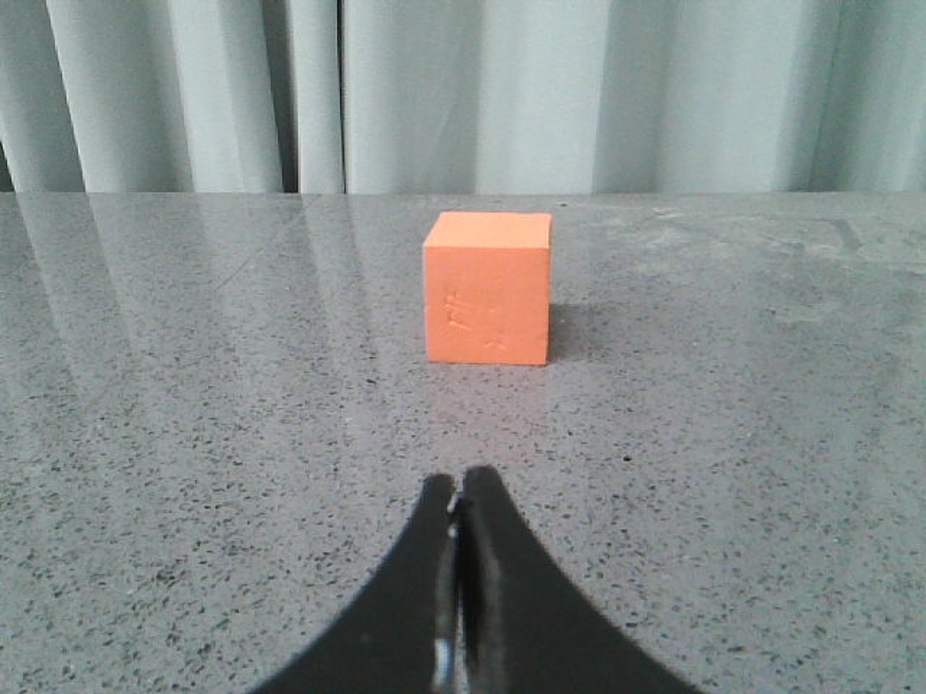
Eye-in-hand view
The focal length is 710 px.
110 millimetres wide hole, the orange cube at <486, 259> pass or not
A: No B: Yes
B
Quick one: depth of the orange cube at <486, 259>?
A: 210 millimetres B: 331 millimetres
B
